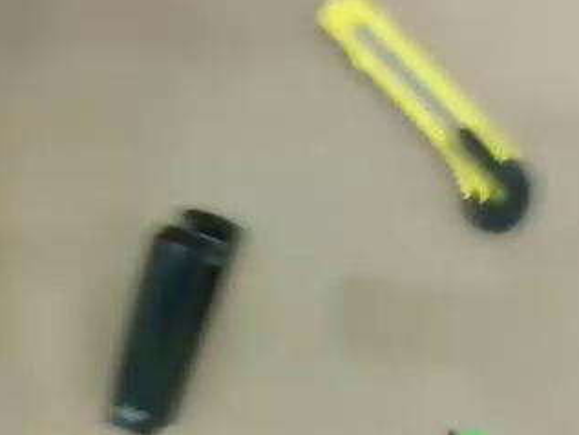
The depth of the stapler @ (168,320) is 31cm.
Along the camera's viewing axis, the surface at (41,350) is 37cm out.
The surface at (494,207) has a depth from the camera of 32cm.
The z-distance from the camera to the surface at (508,386) is 33cm.
Relative to the camera, the surface at (397,360) sits at a depth of 34cm.
